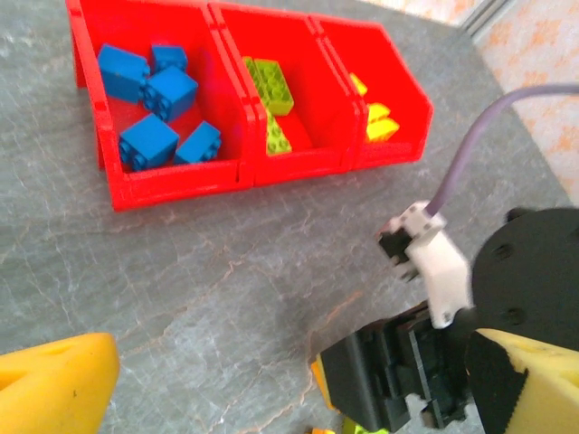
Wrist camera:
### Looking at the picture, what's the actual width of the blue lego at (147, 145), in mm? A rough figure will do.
47 millimetres

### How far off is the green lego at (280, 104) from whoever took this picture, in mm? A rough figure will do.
399 millimetres

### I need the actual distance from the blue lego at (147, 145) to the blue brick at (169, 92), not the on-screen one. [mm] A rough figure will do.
64 millimetres

